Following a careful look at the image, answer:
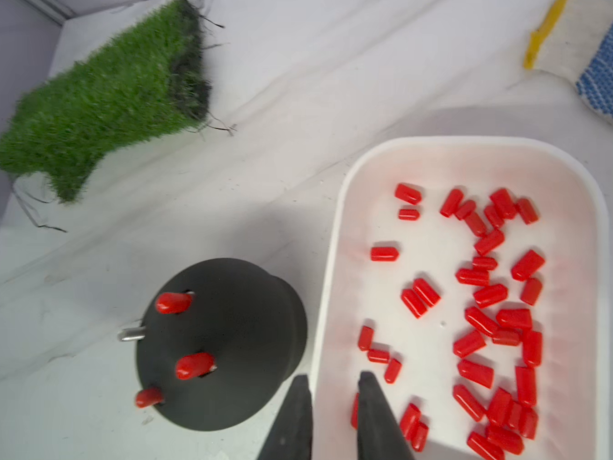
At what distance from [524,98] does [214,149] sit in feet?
1.08

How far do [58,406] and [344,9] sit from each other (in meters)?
0.57

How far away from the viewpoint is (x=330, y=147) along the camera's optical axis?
31.6 centimetres

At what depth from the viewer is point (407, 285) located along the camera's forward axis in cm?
25.9

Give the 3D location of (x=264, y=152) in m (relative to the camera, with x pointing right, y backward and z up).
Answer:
(-0.046, -0.350, 0.084)

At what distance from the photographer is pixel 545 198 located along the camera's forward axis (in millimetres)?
210

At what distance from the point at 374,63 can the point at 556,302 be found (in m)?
0.26

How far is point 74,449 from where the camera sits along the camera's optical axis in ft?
1.28

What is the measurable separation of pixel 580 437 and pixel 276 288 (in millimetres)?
205

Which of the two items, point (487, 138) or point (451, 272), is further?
point (451, 272)

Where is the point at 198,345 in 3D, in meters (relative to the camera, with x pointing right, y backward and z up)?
(-0.068, -0.205, -0.068)

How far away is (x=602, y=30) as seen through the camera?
0.22 meters

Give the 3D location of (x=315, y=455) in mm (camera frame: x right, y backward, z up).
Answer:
(7, -212, -140)

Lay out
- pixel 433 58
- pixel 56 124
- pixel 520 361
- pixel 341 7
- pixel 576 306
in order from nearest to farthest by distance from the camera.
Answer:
pixel 576 306, pixel 520 361, pixel 433 58, pixel 341 7, pixel 56 124

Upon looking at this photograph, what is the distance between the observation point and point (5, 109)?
574 millimetres

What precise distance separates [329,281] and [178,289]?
0.355 ft

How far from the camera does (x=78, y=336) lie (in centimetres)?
42.4

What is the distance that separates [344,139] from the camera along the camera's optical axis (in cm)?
31.1

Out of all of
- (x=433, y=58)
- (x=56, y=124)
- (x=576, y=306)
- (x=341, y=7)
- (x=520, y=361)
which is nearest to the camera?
(x=576, y=306)

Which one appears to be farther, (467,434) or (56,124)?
(56,124)

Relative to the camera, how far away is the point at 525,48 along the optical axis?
0.823 feet

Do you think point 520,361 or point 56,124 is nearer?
point 520,361

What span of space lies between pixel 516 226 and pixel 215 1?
0.46m
